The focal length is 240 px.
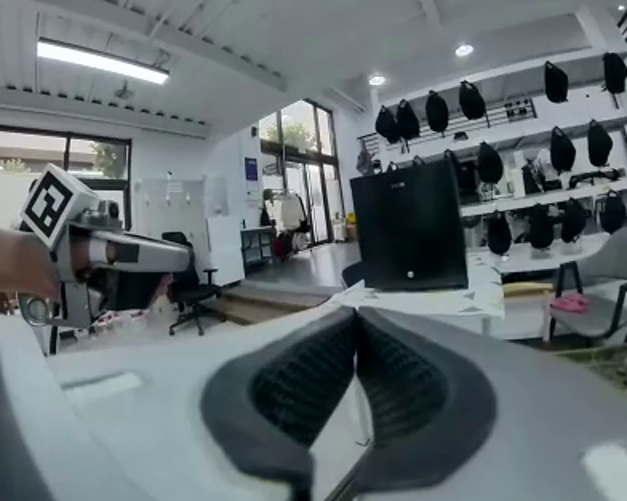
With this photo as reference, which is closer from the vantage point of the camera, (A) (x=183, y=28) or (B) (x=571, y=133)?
(B) (x=571, y=133)

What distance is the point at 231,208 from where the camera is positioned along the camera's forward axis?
13.930 ft

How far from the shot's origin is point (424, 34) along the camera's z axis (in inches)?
59.41

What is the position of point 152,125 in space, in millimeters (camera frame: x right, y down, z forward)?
(-2450, -1661, 2987)

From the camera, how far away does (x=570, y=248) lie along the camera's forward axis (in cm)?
104.2

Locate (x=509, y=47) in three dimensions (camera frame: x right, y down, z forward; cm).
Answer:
(397.1, -399.3, 273.1)

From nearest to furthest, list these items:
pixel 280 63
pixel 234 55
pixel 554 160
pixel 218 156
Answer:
pixel 554 160
pixel 234 55
pixel 280 63
pixel 218 156

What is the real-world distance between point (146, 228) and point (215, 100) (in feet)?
6.278

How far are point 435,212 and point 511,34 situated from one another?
553.5cm

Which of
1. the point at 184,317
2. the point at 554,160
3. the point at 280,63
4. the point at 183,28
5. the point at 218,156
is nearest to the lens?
the point at 554,160

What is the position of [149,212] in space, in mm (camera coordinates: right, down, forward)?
(-2106, -386, 2862)

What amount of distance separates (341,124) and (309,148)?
1.383 meters

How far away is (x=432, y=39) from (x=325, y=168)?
16.178 feet

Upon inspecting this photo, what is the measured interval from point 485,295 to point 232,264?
11.792 ft

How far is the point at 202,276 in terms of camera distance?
136.84 inches

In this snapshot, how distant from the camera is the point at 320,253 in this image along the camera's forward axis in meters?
5.372

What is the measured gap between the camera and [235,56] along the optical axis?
1980 millimetres

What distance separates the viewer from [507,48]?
9.128 ft

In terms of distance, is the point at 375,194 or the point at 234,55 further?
the point at 234,55

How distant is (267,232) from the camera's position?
472.7 cm

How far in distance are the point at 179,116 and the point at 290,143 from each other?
2946mm

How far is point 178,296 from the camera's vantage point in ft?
8.744

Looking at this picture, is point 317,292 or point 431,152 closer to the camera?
point 431,152
